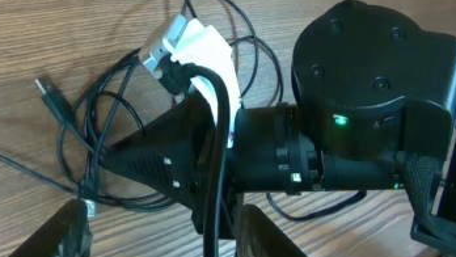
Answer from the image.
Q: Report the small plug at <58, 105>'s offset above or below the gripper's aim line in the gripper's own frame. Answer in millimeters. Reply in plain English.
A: The gripper should go 98 millimetres down.
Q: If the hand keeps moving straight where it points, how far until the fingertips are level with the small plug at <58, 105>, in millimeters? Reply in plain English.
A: 219 millimetres.
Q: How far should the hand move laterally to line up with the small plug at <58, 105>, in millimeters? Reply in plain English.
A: Estimate: 87 millimetres to the left.
